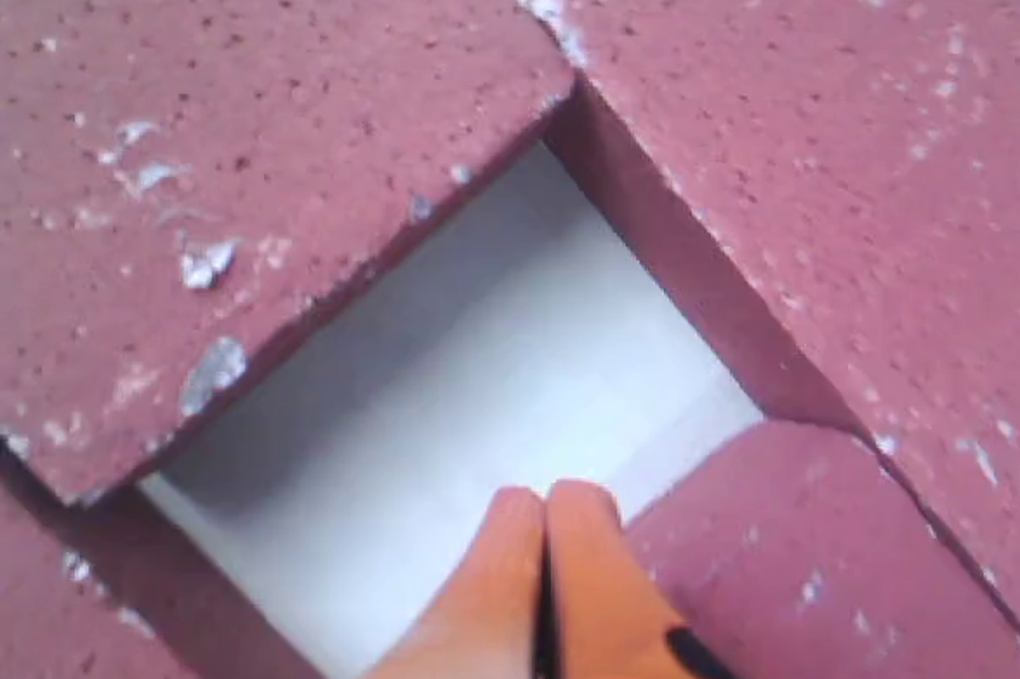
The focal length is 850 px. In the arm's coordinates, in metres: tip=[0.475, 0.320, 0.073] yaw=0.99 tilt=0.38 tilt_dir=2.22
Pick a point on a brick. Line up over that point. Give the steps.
Brick: pixel (245, 122)
Where the gripper would land: (495, 452)
Gap right in the picture ≈ -0.050 m
Gap up in the picture ≈ 0.067 m
Picture right, in the arm's axes = (cos(yaw), sin(yaw)) = (cos(0.99), sin(0.99)) = (0.549, 0.836)
Picture up, in the arm's axes = (-sin(yaw), cos(yaw)) = (-0.836, 0.549)
Move = gap right × picture right + gap up × picture up = -0.050 × (0.549, 0.836) + 0.067 × (-0.836, 0.549) = (-0.083, -0.005) m
Target = tip + move = (0.475, 0.320) + (-0.083, -0.005) = (0.392, 0.315) m
Length of the move = √((-0.083)² + (-0.005)²) = 0.083 m
Lined up before moving (within 0.02 m)? 0.083 ≥ 0.02, so no
